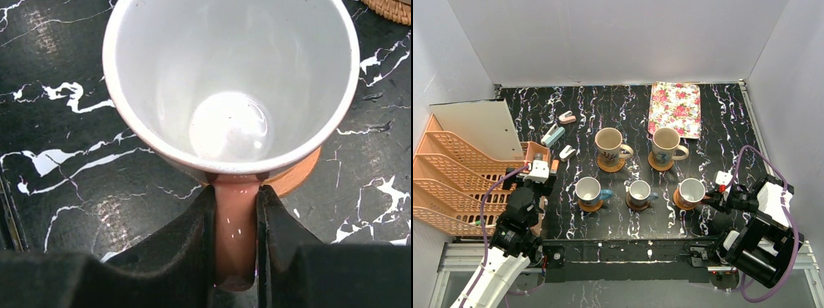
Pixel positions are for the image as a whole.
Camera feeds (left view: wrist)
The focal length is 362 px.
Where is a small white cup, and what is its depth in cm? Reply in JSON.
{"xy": [231, 55], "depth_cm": 15.7}
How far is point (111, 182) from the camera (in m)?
0.210
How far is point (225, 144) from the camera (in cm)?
16.5
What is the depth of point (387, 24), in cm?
25.8
